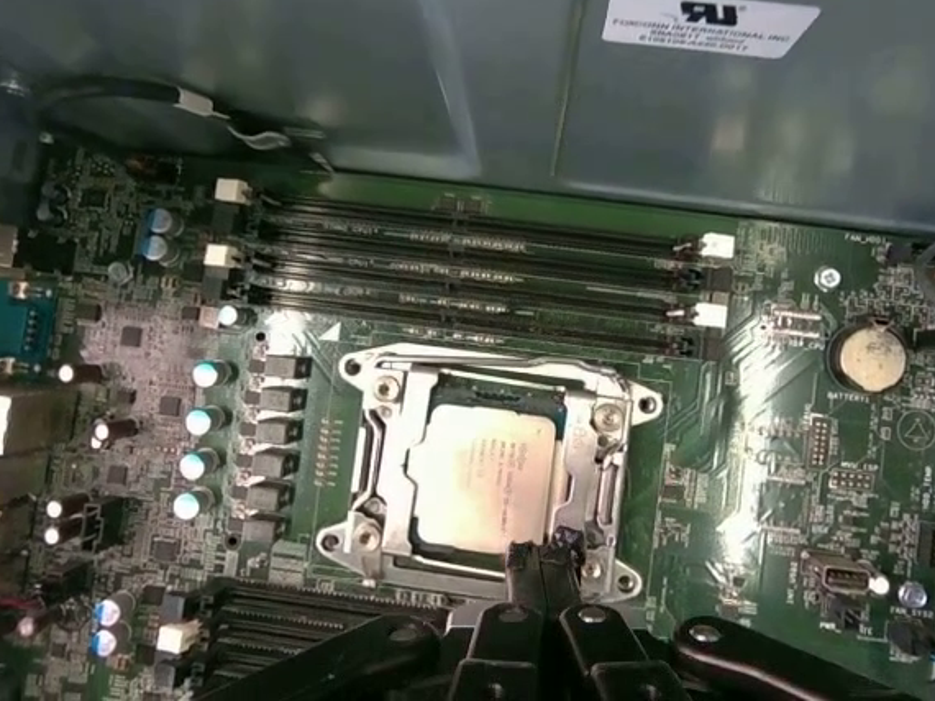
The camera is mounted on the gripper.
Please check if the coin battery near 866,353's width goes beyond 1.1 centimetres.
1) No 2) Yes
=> 2
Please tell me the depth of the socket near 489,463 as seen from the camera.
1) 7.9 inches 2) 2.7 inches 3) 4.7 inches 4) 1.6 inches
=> 1
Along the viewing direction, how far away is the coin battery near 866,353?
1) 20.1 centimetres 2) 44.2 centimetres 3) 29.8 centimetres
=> 1
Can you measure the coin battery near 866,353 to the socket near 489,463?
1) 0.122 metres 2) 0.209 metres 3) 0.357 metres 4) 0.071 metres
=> 1
